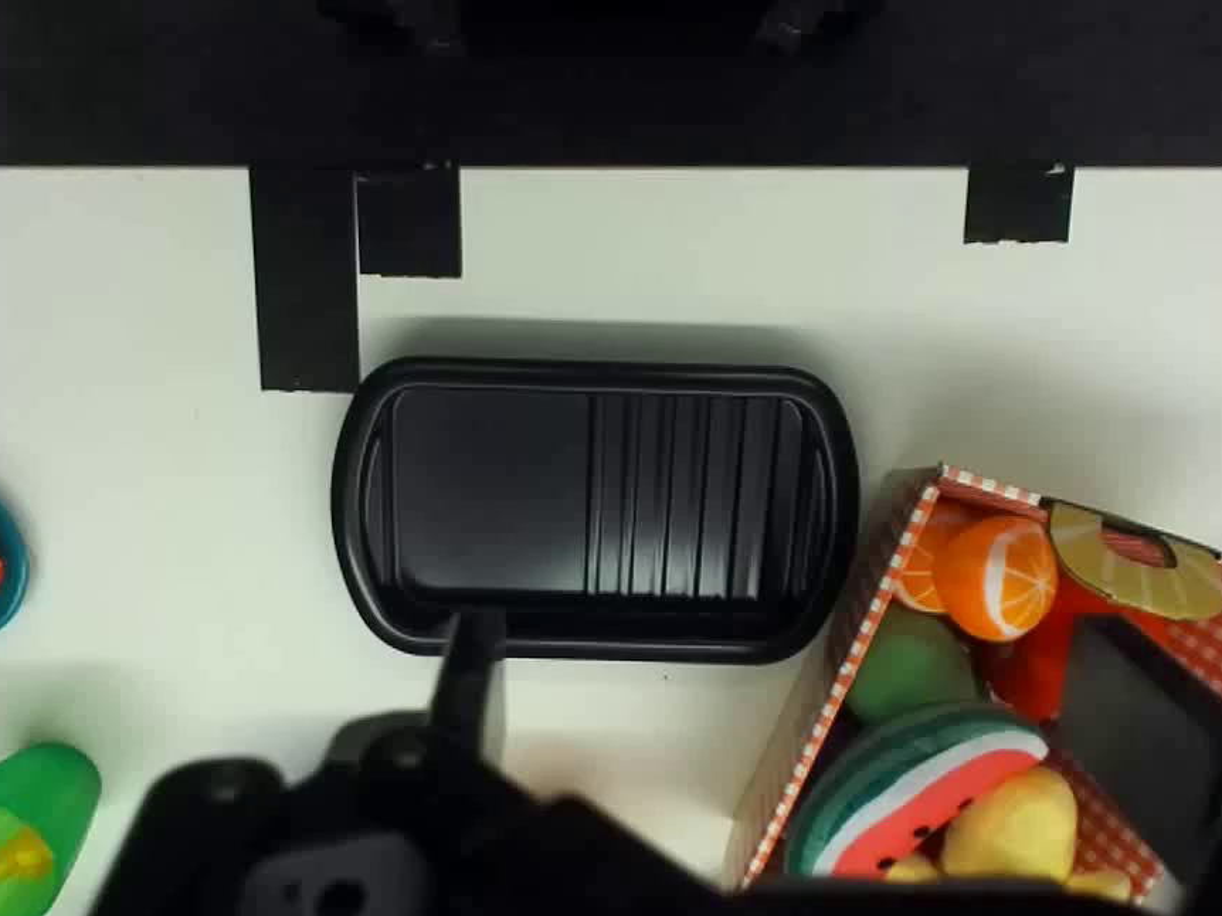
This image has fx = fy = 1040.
Q: length the black tray please
A: About 26.0 centimeters.
Q: How far does the red-checked box lie from the point of view of this shot?
A: About 45.6 centimeters.
Q: How wide is the black tray, so I know how far to open the claw?
A: About 15.4 centimeters.
